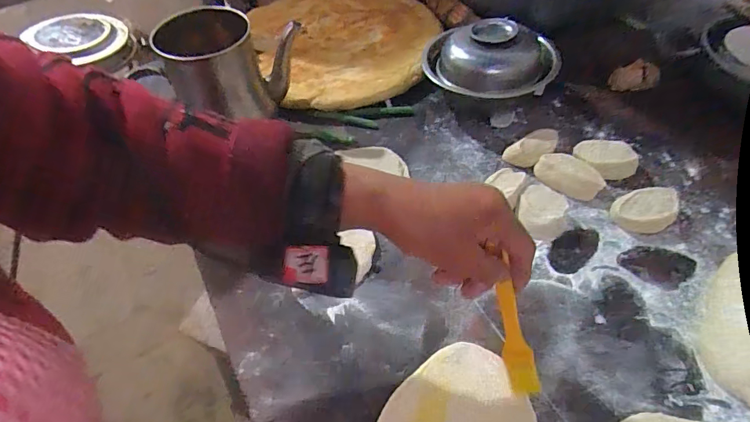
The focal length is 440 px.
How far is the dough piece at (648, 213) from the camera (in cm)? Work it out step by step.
Opposite edges: (608, 211), (679, 211)
Real size ≈ 7.3 cm
Size in the image = 679 - 608 = 71 px
Distance from the camera = focal length · real size / size in the image = 440 · 7.3 / 71 = 45.2 cm
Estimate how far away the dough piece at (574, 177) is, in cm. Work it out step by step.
Opposite edges: (538, 160), (600, 191)
Real size ≈ 7.7 cm
Size in the image = √((600 - 538)² + (191 - 160)²) = 69 px
Distance from the camera = focal length · real size / size in the image = 440 · 7.7 / 69 = 49.1 cm
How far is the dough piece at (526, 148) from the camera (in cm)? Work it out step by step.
Opposite edges: (508, 163), (557, 131)
Real size ≈ 6.9 cm
Size in the image = √((557 - 508)² + (163 - 131)²) = 59 px
Distance from the camera = focal length · real size / size in the image = 440 · 6.9 / 59 = 51.5 cm
